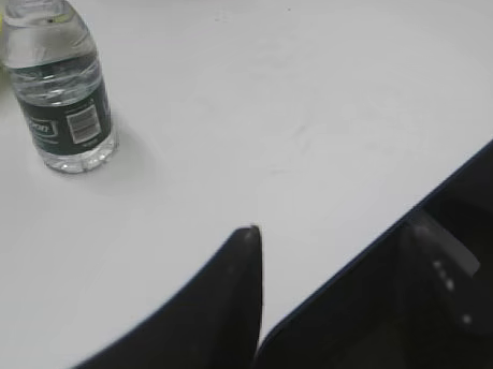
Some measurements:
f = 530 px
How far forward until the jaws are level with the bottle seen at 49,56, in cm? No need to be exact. Around 23 cm forward.
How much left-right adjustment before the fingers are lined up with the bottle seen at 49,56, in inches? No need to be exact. Around 7 in left.
